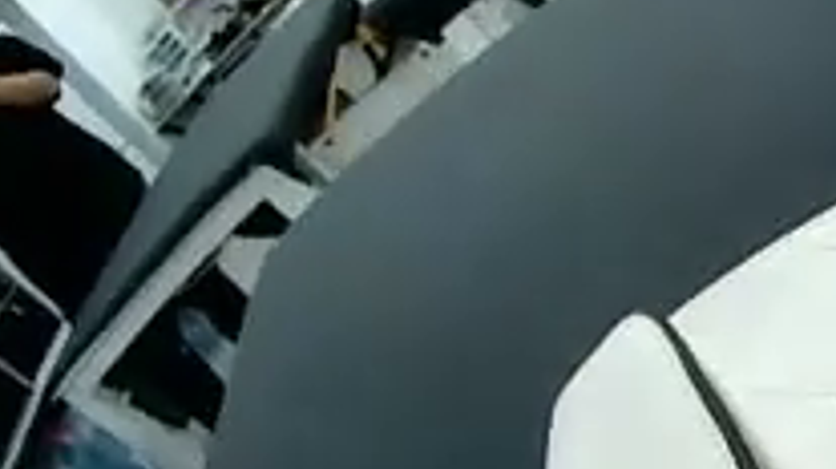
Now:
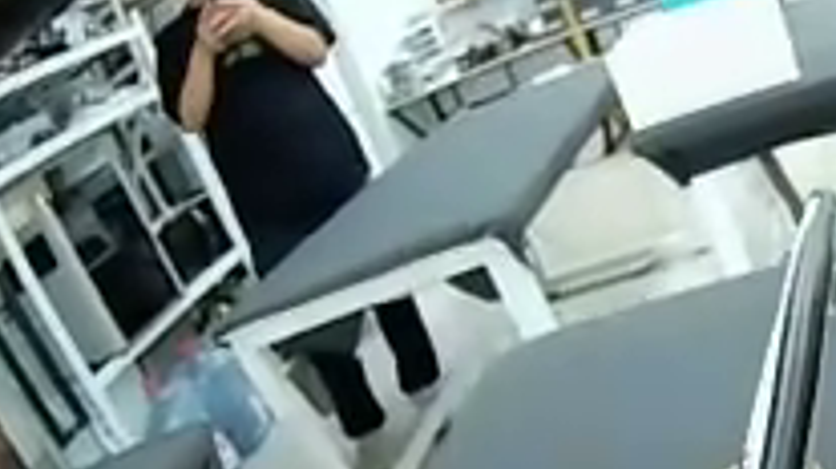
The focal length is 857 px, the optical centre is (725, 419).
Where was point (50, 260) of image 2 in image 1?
out of view
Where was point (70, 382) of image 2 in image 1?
out of view
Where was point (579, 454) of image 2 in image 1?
[357, 283]
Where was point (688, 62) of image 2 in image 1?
out of view
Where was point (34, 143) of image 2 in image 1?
out of view
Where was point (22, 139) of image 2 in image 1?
out of view
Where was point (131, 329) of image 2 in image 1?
out of view
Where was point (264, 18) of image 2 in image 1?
out of view
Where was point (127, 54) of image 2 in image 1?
out of view
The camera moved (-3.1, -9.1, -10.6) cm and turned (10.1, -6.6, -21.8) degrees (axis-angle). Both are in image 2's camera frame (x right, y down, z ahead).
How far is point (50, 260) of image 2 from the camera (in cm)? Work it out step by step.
Match in image 1: out of view, so can't triangulate
Depth ≈ 259.7 cm
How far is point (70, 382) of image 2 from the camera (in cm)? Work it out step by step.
Match in image 1: out of view, so can't triangulate
Depth ≈ 237.6 cm
